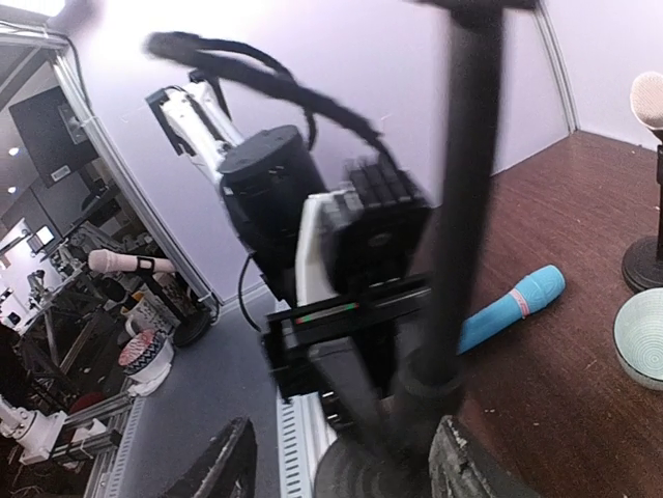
If you push the white bowl located at column 638, row 322 toward the centre of the photo, on which side of it are you, right or left? Return JSON. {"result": "right"}
Scanning sideways across the image, starting from which edge, right or left, would the white bowl located at column 638, row 322 turn up sooner? Return JSON. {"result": "right"}
